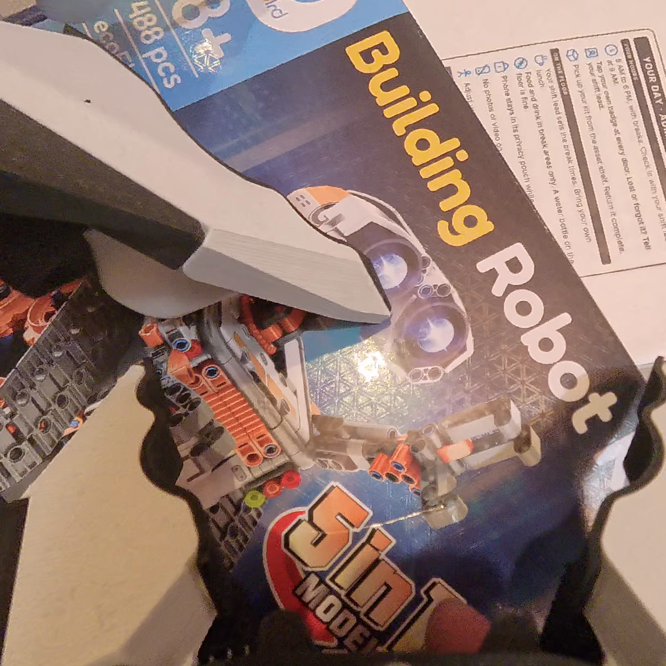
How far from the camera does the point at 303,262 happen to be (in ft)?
0.38

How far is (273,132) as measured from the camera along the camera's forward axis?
0.17m

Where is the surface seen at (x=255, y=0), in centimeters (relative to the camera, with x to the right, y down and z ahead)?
(-2.5, -12.2, 19.0)

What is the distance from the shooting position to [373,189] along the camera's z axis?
0.529ft

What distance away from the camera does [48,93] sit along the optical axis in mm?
89

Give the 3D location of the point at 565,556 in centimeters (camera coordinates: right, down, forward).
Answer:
(7.0, 6.7, 11.7)

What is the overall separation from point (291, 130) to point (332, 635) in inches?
6.53

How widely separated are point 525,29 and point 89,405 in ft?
0.88

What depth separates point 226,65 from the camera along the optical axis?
18.3 centimetres

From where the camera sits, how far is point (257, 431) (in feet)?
0.46

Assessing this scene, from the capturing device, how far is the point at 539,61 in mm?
233

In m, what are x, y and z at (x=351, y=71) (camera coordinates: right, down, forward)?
(0.010, -0.093, 0.176)

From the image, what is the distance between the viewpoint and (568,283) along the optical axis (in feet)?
0.47

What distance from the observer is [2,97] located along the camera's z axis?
0.276 ft
